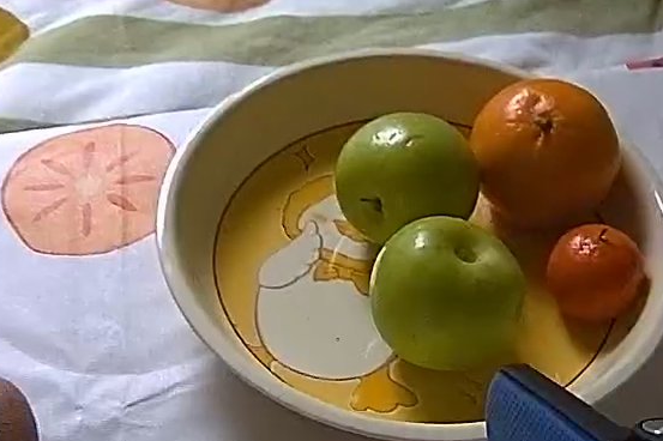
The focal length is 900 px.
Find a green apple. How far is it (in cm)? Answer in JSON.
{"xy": [447, 285], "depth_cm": 28.1}
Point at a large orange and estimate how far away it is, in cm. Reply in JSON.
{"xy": [541, 133], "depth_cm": 32.7}
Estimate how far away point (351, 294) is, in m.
0.338
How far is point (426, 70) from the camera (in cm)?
39.8
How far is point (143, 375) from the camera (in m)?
0.322
